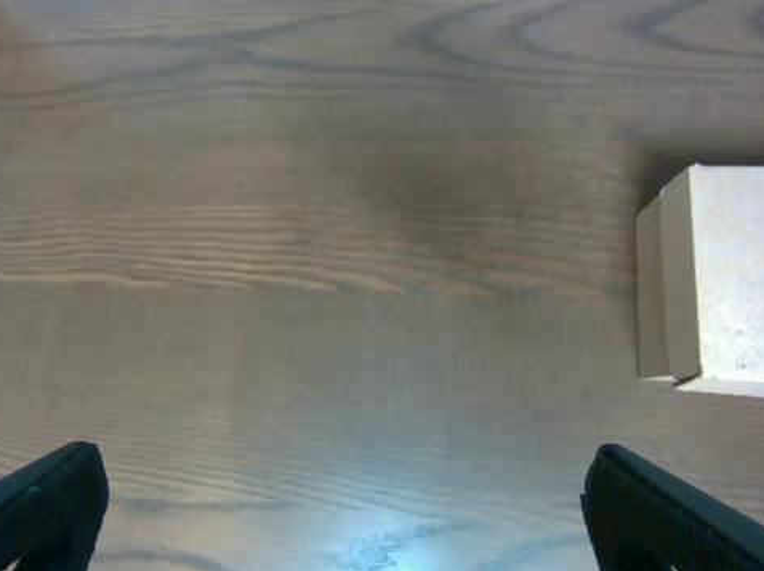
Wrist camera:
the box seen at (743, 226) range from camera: 31.7 centimetres
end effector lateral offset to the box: right by 24.9 centimetres
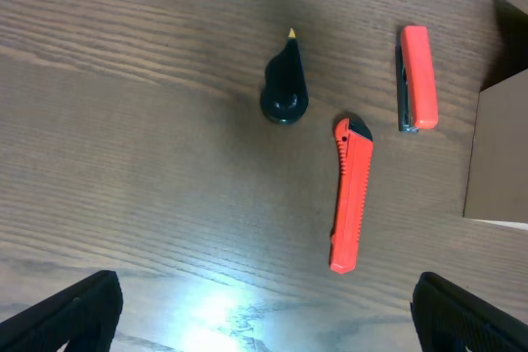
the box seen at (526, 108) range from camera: 26.3 centimetres
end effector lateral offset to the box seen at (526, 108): right by 22.0 centimetres
